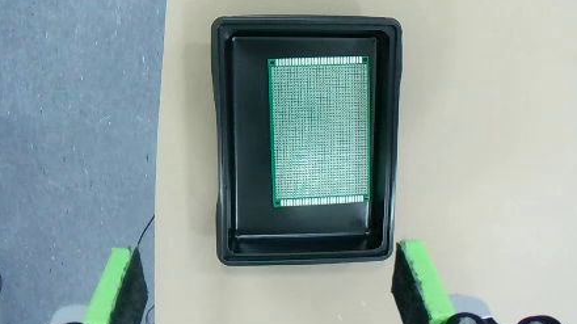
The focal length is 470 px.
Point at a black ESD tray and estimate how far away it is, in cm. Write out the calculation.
Pixel: (258, 232)
Edges: (306, 16), (306, 263)
Size in the image = 263 - 16 = 247 px
Real size ~ 18.8 cm
Depth = focal length * real size / size in the image = 470 * 18.8 / 247 = 35.8 cm
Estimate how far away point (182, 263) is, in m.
0.386
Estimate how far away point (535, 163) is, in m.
0.388
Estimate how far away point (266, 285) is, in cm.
39.2
